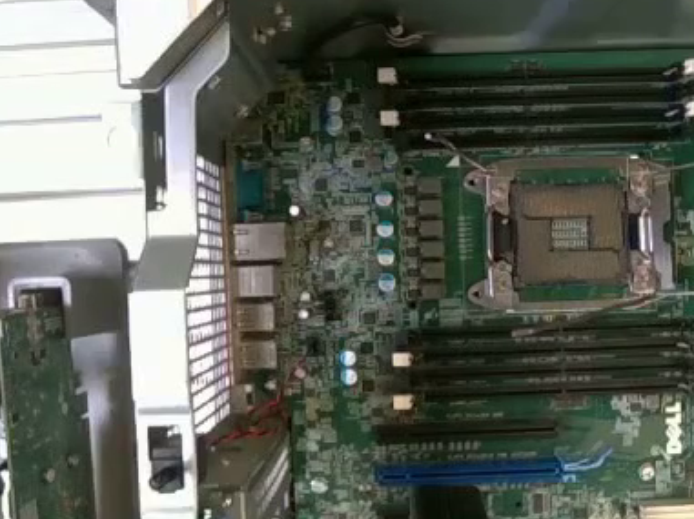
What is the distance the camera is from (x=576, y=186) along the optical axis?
350 mm

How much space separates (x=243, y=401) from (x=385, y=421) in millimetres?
72

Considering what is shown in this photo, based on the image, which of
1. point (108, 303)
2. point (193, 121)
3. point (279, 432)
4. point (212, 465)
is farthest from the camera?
point (108, 303)

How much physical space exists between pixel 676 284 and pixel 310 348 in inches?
7.22

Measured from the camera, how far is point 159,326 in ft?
0.69

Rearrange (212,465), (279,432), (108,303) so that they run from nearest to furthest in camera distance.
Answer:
(212,465), (279,432), (108,303)

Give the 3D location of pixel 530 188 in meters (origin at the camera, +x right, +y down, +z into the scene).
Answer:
(0.091, -0.035, 0.352)

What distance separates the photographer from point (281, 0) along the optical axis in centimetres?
28.3

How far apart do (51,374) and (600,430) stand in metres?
0.27

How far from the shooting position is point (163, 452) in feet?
0.69

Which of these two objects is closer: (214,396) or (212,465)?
(212,465)

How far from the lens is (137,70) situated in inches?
8.59

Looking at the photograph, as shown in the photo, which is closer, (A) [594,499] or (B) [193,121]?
(B) [193,121]

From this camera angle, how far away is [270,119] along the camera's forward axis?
0.36 metres

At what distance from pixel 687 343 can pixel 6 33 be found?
38.9 centimetres

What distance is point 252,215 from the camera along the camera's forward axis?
35.3 centimetres

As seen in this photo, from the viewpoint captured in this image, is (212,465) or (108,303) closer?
(212,465)

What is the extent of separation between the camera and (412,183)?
35.7cm

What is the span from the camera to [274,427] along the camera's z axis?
0.34 meters

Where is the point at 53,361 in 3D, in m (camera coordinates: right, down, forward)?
(-0.135, 0.047, 0.338)

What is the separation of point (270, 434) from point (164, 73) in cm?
17.6

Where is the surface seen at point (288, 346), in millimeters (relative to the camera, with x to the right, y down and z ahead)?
(-29, 44, 358)

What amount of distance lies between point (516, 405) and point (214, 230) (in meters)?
0.17
